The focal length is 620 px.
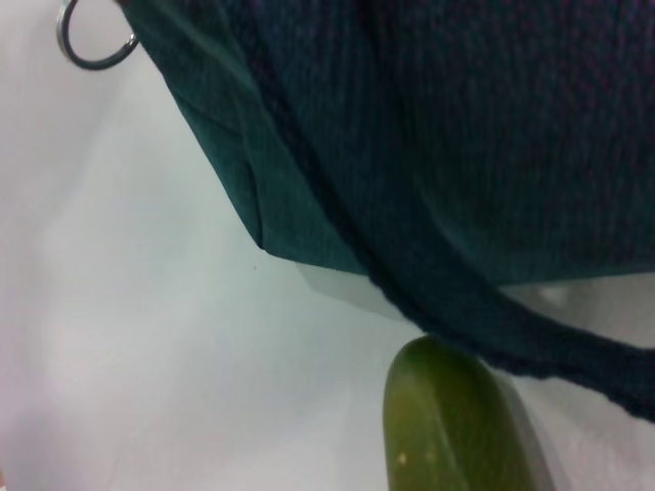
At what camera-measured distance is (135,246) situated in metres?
0.275

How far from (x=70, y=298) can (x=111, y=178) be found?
58mm

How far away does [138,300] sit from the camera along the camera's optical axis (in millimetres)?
268

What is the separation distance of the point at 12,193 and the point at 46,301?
2.43 inches

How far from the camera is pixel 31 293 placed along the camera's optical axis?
0.960ft

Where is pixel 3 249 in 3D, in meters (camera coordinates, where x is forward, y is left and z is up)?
(0.305, 0.161, -0.001)

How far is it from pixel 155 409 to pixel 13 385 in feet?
0.259

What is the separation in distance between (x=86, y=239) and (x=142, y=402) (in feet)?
0.267

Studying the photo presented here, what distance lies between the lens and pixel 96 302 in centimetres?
27.7

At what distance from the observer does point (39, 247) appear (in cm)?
29.7

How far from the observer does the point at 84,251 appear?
28.6 cm

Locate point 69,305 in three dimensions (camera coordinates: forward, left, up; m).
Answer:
(0.282, 0.120, -0.026)

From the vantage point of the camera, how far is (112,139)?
0.293 metres

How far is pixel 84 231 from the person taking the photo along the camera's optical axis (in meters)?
0.288

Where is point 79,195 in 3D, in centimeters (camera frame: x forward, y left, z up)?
(29.4, 12.0, 2.4)

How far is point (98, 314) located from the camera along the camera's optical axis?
27.5cm

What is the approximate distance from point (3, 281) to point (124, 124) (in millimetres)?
96

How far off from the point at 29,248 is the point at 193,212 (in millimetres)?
93
